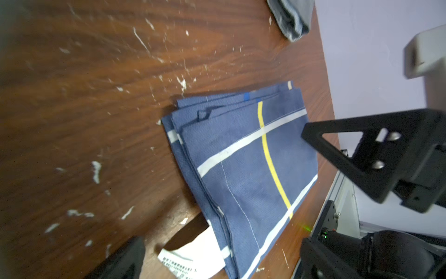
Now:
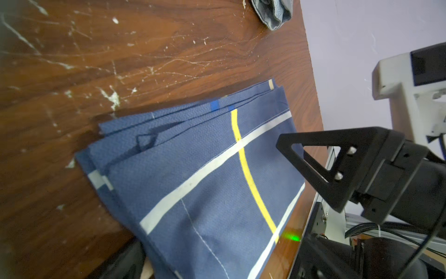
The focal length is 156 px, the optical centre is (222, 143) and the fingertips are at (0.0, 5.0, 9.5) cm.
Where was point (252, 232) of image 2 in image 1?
[271, 203]
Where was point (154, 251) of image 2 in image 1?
[204, 190]
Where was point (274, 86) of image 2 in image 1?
[292, 87]
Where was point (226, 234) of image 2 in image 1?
[250, 199]
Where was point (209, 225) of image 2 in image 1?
[237, 188]
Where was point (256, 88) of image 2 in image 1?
[278, 86]
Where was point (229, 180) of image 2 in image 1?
[253, 158]
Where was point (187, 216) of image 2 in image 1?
[224, 175]
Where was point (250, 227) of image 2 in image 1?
[269, 199]
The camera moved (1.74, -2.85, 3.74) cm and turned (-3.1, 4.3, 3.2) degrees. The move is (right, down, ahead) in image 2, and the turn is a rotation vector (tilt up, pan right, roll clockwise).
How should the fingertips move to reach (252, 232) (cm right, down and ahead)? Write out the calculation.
In image 1: (271, 203)
Lens distortion: small
Without the rotation = (271, 203) rotated by (3.1, -4.3, -3.2) degrees = (261, 190)
Parallax in y = 190 − 232 = -42 px
Pixels from centre = 190 − 143 = 47 px
Depth = (focal length × move down − pixels from centre × move ahead) ÷ parallax = (156 × (-2.85) − 47 × 3.74) ÷ (-42) = (-444.6 − 175.78) ÷ (-42) = -620.38 ÷ (-42) = 14.8 cm
Right of the camera ≈ 2.9 cm
Down from the camera ≈ 7.8 cm
From the fingertips = (right, down, depth) − fingertips = (2.9, 7.8, 14.8) − (0.0, 5.0, 9.5) = (2.9, 2.8, 5.3) cm
Would the fingertips close on that exact spot? no
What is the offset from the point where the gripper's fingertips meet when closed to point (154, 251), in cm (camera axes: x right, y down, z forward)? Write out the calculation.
In image 1: (204, 190)
Lens distortion: small
Without the rotation = (204, 190) rotated by (3.1, -4.3, -3.2) degrees = (195, 183)
Parallax in y = 183 − 251 = -68 px
Pixels from centre = 183 − 143 = 40 px
Depth = (focal length × move down − pixels from centre × move ahead) ÷ parallax = (156 × (-2.85) − 40 × 3.74) ÷ (-68) = (-444.6 − 149.6) ÷ (-68) = -594.2 ÷ (-68) = 8.7 cm
Right of the camera ≈ -3.8 cm
Down from the camera ≈ 5.6 cm
From the fingertips = (right, down, depth) − fingertips = (-3.8, 5.6, 8.7) − (0.0, 5.0, 9.5) = (-3.8, 0.6, -0.8) cm
Would the fingertips close on that exact spot? maybe
